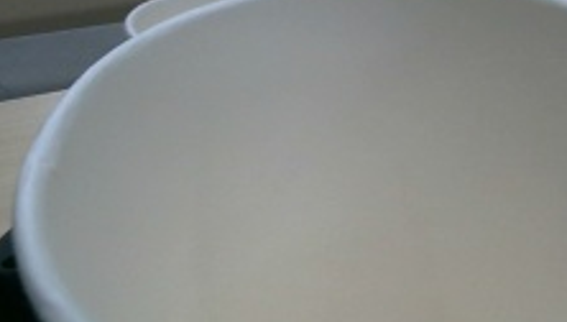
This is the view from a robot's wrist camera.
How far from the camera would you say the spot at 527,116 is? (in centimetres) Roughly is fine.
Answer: 10 centimetres.
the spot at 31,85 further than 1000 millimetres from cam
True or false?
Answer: True.
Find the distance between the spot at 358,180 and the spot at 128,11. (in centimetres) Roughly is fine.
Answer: 158 centimetres.
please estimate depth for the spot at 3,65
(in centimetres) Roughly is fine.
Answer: 184 centimetres.
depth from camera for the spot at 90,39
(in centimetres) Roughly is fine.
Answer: 186 centimetres.
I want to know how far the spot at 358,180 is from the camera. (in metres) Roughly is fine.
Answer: 0.13 metres.
